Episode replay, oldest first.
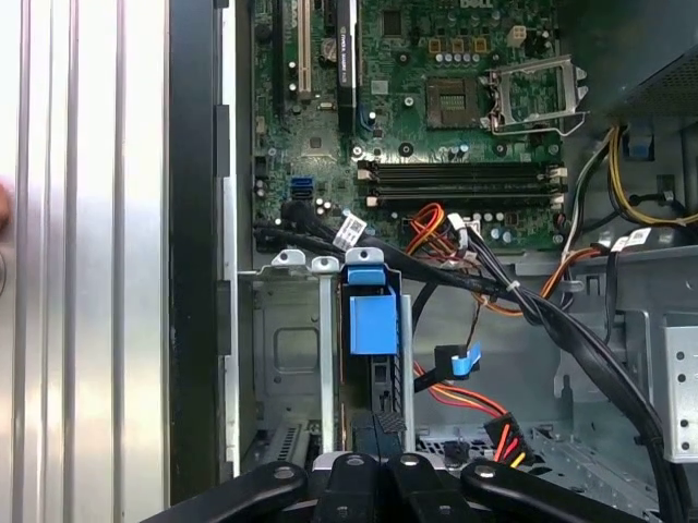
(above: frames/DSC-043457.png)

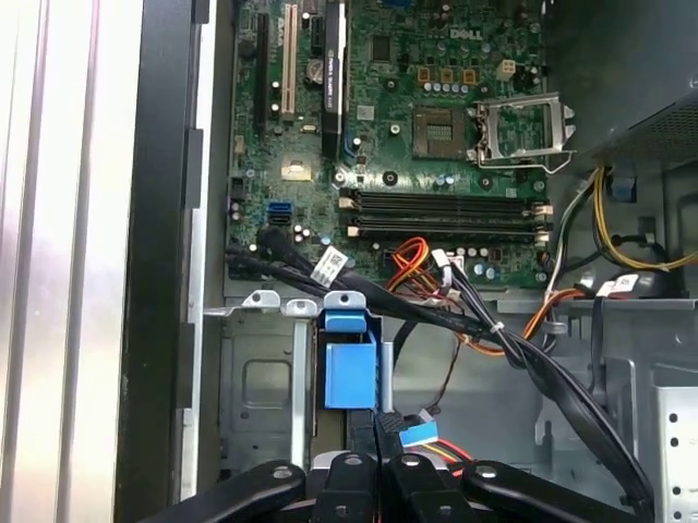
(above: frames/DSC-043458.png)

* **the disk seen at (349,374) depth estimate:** 178 mm.
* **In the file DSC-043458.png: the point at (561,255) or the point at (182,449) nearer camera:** The point at (182,449).
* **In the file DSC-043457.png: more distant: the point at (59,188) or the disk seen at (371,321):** The point at (59,188).
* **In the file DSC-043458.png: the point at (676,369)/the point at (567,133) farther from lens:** The point at (567,133).
